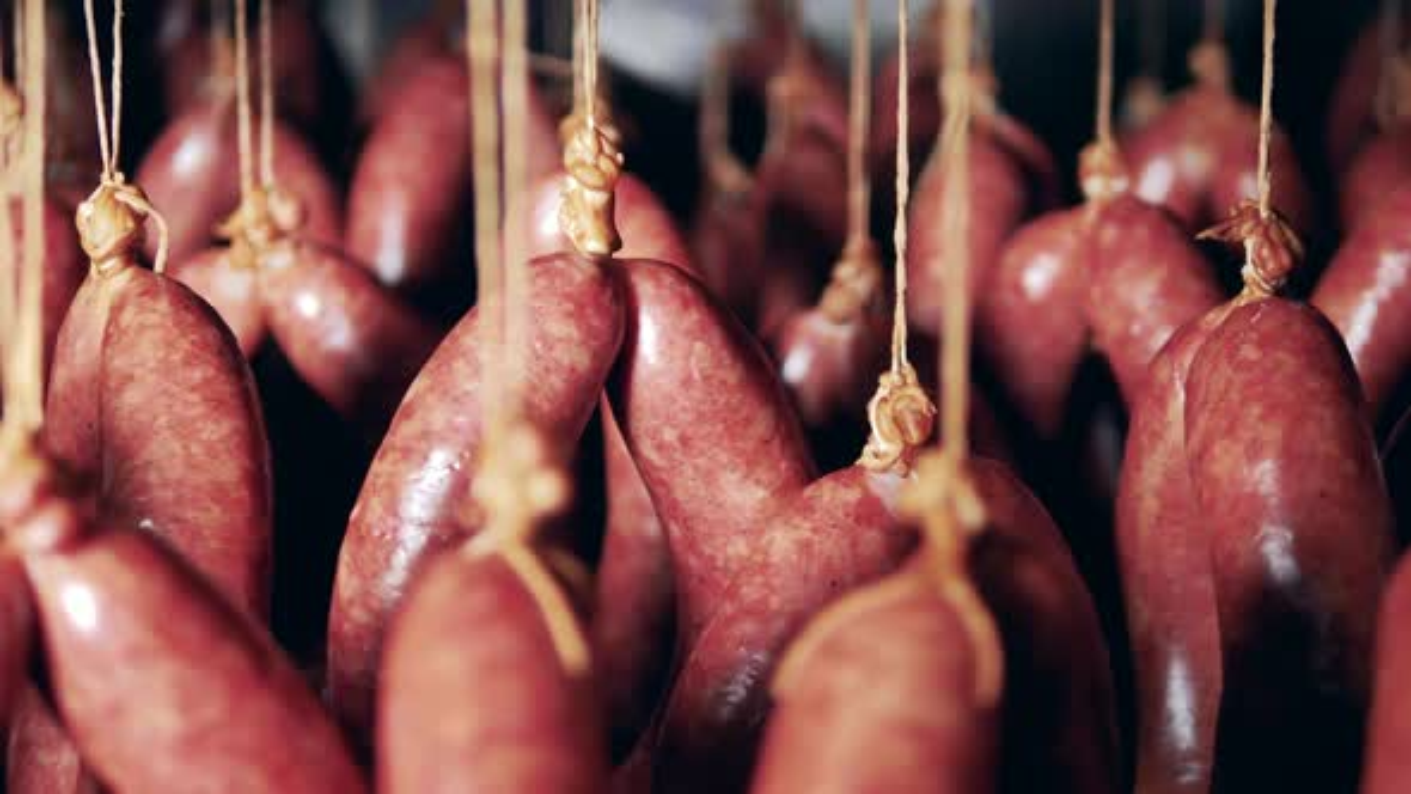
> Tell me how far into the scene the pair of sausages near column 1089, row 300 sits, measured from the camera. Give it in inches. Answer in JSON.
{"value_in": 32.1}
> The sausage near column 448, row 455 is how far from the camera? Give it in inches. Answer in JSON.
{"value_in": 25.9}
